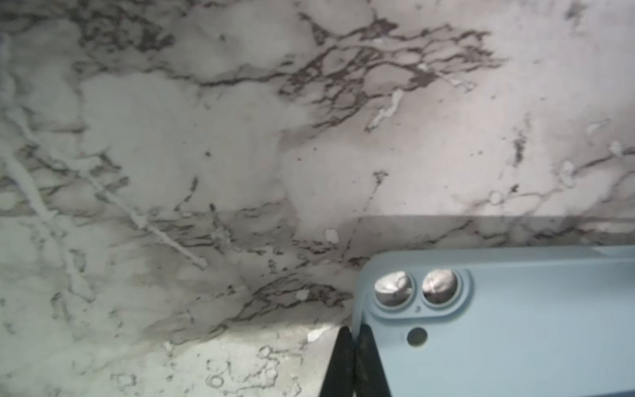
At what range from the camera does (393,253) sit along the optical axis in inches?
3.78

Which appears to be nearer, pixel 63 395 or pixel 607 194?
pixel 607 194

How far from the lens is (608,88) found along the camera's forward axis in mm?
79

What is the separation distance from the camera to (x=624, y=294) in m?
0.10

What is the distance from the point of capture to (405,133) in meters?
0.09

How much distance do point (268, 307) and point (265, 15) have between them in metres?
0.09

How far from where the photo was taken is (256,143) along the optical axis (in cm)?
8.8

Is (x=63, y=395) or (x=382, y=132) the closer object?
(x=382, y=132)

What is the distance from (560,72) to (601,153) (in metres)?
0.03

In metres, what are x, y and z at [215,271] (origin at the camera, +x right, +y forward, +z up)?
(-0.035, 0.101, -0.023)

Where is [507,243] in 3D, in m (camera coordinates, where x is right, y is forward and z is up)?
(0.071, 0.095, -0.016)

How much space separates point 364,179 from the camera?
3.56 inches

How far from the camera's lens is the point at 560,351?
10.2 cm

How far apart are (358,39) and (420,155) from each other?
0.128ft

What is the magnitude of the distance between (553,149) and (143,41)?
133 millimetres

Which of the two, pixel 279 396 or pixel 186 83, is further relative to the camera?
pixel 279 396

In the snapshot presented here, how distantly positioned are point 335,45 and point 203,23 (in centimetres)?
3.7

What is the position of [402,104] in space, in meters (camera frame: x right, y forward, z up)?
(0.028, 0.083, 0.028)

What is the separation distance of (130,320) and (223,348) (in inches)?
1.31

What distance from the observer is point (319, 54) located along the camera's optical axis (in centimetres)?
8.1

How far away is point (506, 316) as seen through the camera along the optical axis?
9.8 cm
